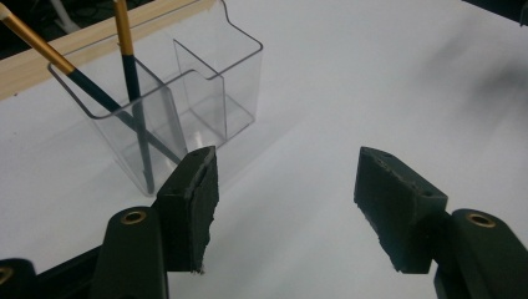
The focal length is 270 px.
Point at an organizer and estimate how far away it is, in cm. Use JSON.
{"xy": [197, 28], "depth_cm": 21.8}
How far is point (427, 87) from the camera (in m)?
0.33
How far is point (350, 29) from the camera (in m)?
0.38
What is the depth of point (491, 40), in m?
0.40
